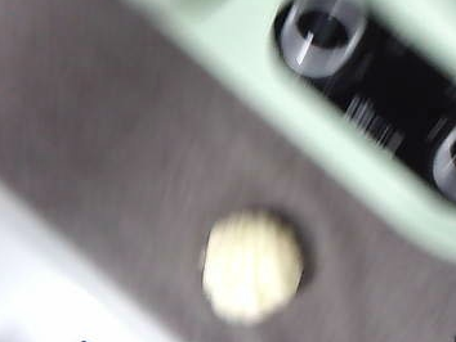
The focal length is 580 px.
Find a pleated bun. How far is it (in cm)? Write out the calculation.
Position in the image: (251, 266)
Edge pixels: (204, 268), (303, 268)
Apparent size = 303 - 204 = 99 px
True size ≈ 5.3 cm
Depth = focal length · true size / apparent size = 580 · 5.3 / 99 = 31.1 cm
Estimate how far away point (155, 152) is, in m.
0.335
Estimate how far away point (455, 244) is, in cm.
25.7
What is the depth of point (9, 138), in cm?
34.9
